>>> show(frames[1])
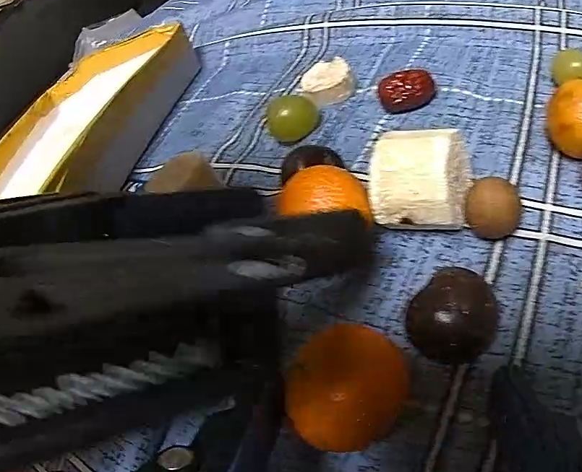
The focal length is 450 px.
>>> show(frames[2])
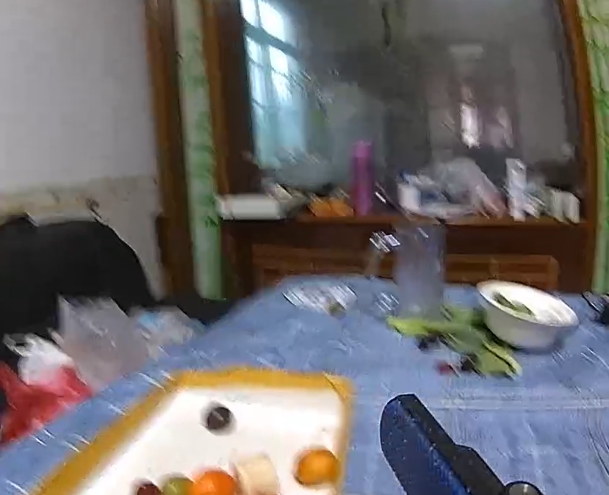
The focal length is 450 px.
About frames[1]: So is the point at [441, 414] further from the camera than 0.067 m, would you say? yes
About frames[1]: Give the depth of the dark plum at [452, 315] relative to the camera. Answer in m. 0.114
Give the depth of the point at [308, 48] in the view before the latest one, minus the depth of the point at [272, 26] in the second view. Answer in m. -1.248
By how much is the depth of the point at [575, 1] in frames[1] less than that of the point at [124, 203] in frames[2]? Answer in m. 1.473
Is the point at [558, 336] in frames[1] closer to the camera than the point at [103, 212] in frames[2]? yes
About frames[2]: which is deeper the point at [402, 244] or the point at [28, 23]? point at [28, 23]
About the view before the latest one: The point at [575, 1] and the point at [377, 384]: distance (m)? 0.306
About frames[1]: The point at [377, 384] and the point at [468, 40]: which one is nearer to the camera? point at [377, 384]
